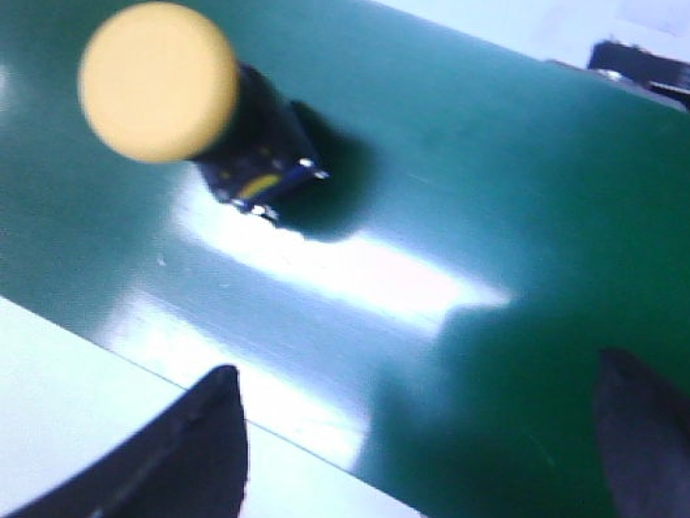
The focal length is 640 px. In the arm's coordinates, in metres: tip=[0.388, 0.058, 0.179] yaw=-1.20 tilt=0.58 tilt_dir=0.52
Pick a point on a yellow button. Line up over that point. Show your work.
Yellow button: at (158, 72)
Where the gripper would land: (456, 392)
Gap right in the picture ≈ -0.057 m
Gap up in the picture ≈ 0.072 m
Picture right, in the arm's axes = (cos(yaw), sin(yaw)) = (cos(-1.20), sin(-1.20)) = (0.362, -0.932)
Picture up, in the arm's axes = (-sin(yaw), cos(yaw)) = (0.932, 0.362)
Move = gap right * picture right + gap up * picture up = -0.057 * (0.362, -0.932) + 0.072 * (0.932, 0.362) = (0.046, 0.079) m
New position = tip + move = (0.388, 0.058) + (0.046, 0.079) = (0.434, 0.137) m
Length of the move = sqrt(0.046^2 + 0.079^2) = 0.091 m
Already lined up (within 0.02 m)? 0.091 >= 0.02, so no
